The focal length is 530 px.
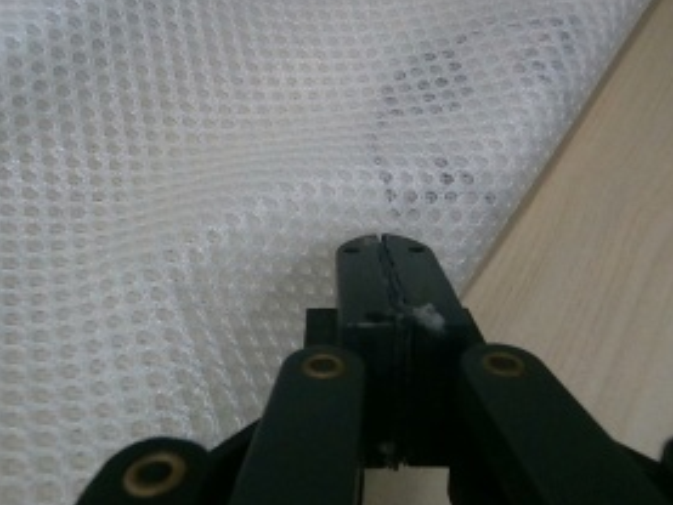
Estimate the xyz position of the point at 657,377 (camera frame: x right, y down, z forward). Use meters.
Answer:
(0.087, 0.034, 0.142)

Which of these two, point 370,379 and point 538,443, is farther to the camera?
point 370,379

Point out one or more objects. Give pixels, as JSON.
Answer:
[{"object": "mesh cloth", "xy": [127, 134]}]

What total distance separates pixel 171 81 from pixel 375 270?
0.313 feet

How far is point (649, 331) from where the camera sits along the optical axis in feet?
0.479

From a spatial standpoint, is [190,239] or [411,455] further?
[190,239]

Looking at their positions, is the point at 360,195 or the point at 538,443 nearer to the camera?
the point at 538,443

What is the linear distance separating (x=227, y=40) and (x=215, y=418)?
4.33 inches

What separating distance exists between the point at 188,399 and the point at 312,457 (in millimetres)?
61

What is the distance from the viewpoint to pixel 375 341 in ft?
0.248

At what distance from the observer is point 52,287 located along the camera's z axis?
128mm

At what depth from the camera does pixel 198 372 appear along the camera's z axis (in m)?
0.110

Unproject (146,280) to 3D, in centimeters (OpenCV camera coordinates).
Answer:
(-4.7, 0.7, 12.9)

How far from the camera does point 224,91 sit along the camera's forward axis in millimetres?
153

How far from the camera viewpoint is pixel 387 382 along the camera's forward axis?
7.7 cm

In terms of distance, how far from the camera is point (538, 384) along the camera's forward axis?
63mm

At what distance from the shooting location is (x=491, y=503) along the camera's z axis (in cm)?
6.5

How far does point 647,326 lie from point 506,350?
0.328 ft
